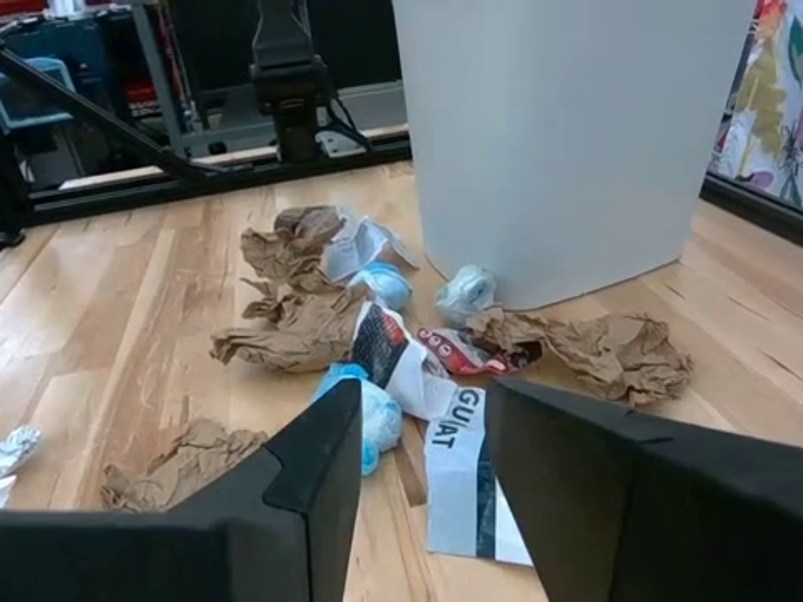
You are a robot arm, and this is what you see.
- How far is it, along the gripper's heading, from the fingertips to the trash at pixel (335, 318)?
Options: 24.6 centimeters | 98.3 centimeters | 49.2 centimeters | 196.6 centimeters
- 24.6 centimeters
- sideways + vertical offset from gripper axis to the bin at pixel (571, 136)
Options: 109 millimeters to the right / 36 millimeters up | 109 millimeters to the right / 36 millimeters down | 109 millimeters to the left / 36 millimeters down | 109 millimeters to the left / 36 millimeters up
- 109 millimeters to the right / 36 millimeters up
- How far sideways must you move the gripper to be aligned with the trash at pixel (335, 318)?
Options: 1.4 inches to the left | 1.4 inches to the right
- 1.4 inches to the left
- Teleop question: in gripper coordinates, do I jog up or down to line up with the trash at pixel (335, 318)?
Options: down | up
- down
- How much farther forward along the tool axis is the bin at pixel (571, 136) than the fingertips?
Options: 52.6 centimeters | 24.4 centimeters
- 24.4 centimeters
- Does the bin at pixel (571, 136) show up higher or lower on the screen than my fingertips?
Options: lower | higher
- higher
